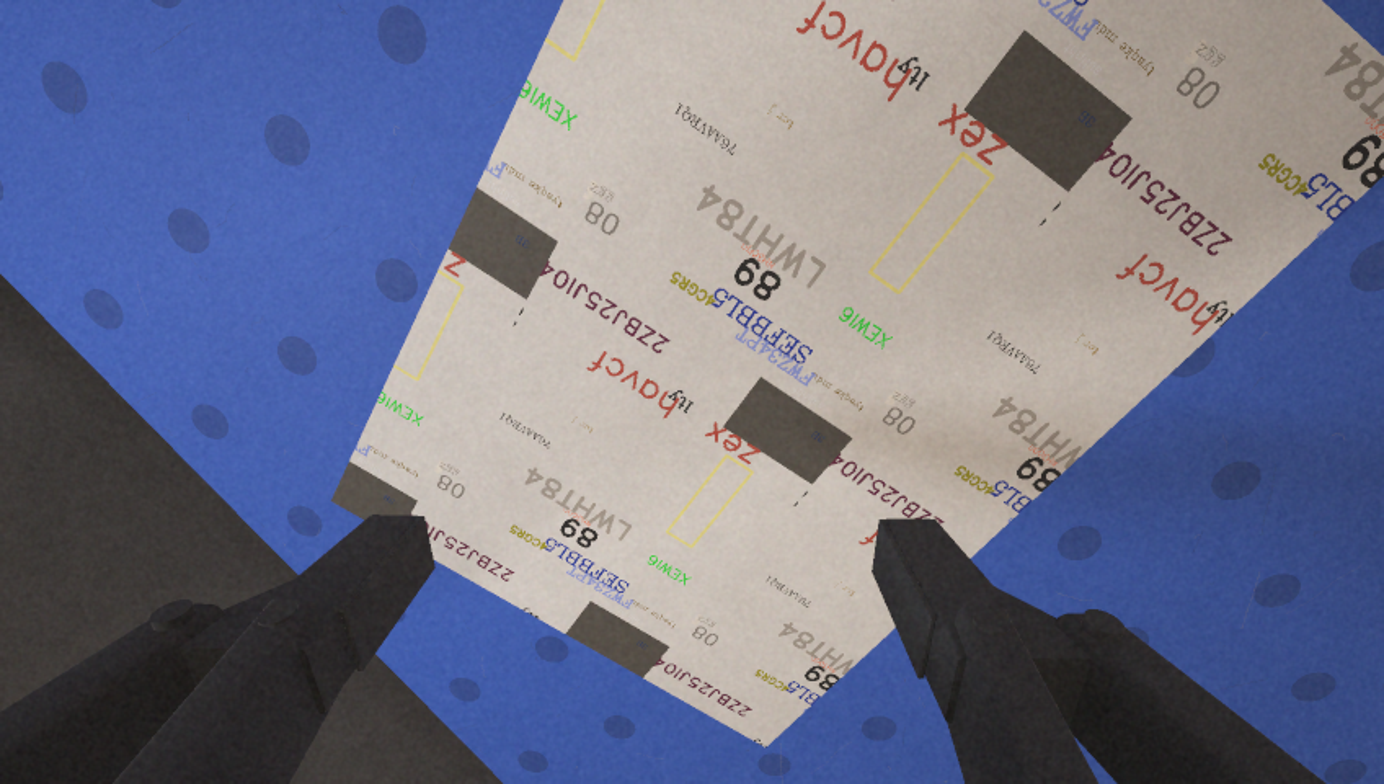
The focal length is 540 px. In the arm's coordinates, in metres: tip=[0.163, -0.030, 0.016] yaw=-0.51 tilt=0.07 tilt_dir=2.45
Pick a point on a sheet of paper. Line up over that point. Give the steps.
Sheet of paper: at (836, 298)
Going straight down, the gripper lands at: (690, 390)
Gap right in the image ≈ 0.046 m
Gap up in the image ≈ 0.033 m
Image right, in the arm's axes = (cos(yaw), sin(yaw)) = (cos(-0.51), sin(-0.51)) = (0.873, -0.488)
Image up, in the arm's axes = (-sin(yaw), cos(yaw)) = (0.488, 0.873)
Move = gap right × image right + gap up × image up = 0.046 × (0.873, -0.488) + 0.033 × (0.488, 0.873) = (0.056, 0.006) m
Target = tip + move = (0.163, -0.030) + (0.056, 0.006) = (0.219, -0.024) m
Distance to move = √(0.056² + 0.006²) = 0.056 m
Lined up before moving (within 0.02 m)? 0.056 ≥ 0.02, so no
